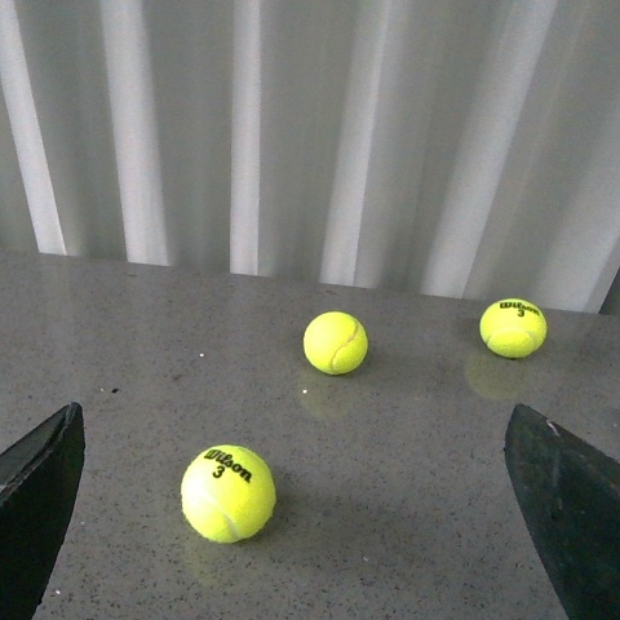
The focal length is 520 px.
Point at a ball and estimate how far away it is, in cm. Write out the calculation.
Pixel: (227, 490)
Opposite edges: (228, 446), (228, 541)
Size in pixels = 541 − 446 = 95 px
True size ≈ 6.4 cm
Depth = focal length × true size ÷ size in pixels = 520 × 6.4 ÷ 95 = 35.0 cm
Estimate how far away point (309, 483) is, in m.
0.428
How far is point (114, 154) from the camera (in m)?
0.703
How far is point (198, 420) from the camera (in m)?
0.487
